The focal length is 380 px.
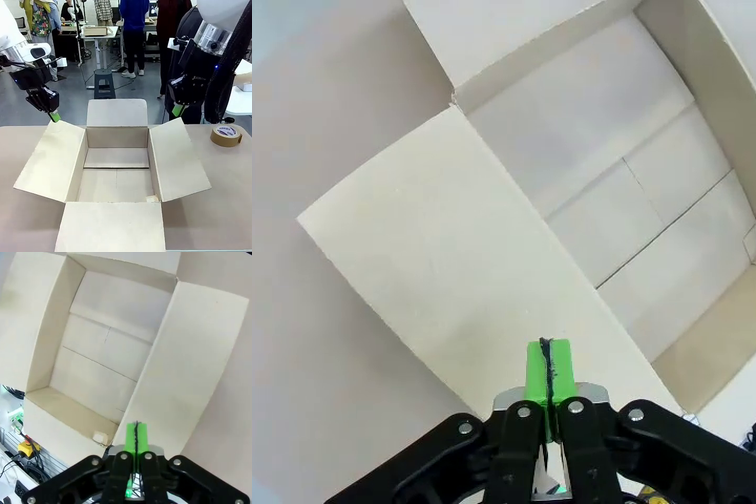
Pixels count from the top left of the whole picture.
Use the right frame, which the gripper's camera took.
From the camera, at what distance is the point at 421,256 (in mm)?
219

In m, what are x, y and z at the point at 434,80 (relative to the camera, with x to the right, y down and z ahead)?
(-0.068, -0.163, 0.334)

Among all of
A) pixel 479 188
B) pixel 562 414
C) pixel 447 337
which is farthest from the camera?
pixel 479 188

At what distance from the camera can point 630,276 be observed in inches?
15.51

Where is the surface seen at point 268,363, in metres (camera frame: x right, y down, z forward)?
(-0.255, 0.118, 0.342)

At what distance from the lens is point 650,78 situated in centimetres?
36.5

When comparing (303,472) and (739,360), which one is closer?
(739,360)

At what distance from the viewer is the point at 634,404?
101 mm

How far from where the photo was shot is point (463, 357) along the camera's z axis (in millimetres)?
223

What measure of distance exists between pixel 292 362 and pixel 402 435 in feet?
0.471

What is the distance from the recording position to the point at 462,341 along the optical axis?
22.5 cm

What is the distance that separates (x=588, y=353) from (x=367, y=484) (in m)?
0.222

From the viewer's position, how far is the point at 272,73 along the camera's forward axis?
0.302 metres

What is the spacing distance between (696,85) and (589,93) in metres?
0.130

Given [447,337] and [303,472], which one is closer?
[447,337]

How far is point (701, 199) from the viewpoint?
0.398 metres

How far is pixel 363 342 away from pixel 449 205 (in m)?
0.203
